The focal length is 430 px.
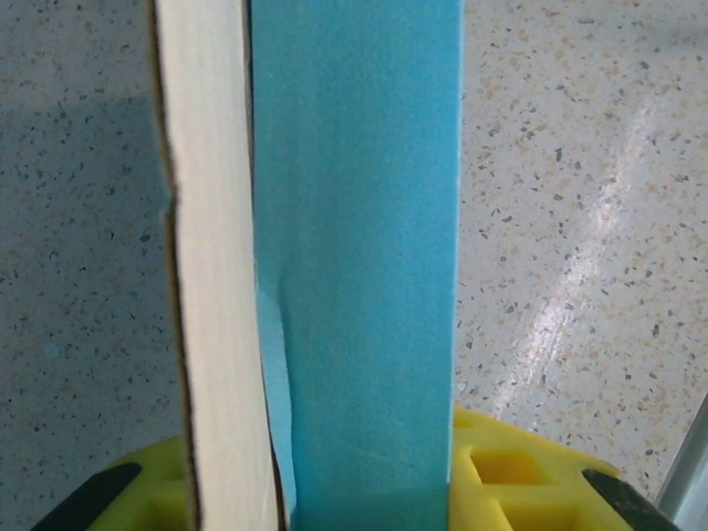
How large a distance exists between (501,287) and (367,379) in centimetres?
14.1

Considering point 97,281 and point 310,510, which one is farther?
point 97,281

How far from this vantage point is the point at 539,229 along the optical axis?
0.182 meters

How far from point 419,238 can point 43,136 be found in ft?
0.697

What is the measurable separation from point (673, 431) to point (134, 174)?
0.262m

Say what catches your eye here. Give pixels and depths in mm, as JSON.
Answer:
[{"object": "blue panel", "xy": [354, 277], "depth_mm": 57}]

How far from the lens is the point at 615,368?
0.602ft

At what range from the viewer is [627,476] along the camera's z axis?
0.612 ft

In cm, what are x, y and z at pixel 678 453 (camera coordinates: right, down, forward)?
(14.0, 8.1, 18.4)

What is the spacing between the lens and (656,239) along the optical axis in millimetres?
178

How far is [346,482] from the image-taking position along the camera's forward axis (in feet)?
0.198

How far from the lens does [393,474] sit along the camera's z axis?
2.33 inches

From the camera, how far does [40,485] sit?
209 millimetres

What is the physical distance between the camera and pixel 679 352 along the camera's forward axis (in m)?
0.181

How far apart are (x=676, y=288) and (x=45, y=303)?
0.925ft

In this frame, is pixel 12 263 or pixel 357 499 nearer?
pixel 357 499

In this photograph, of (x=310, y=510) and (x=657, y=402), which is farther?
(x=657, y=402)

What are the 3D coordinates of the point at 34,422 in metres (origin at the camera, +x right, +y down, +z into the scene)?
(-0.155, 0.076, 0.207)
